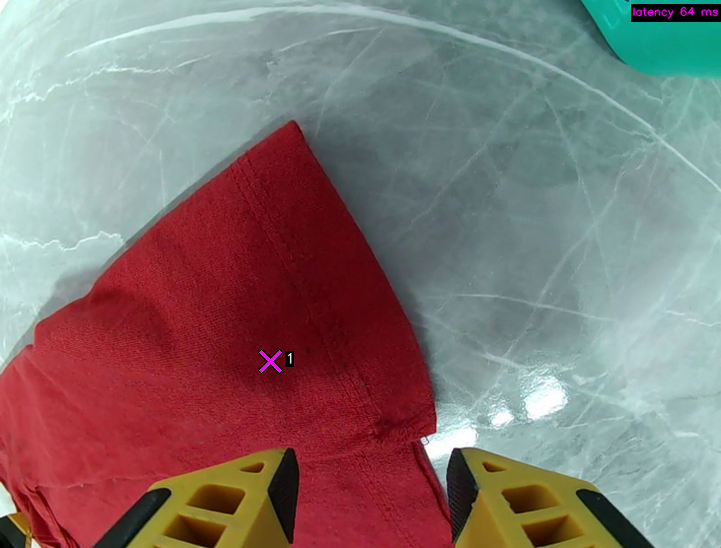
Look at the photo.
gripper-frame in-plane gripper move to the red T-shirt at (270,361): left 36 millimeters; up 3 millimeters
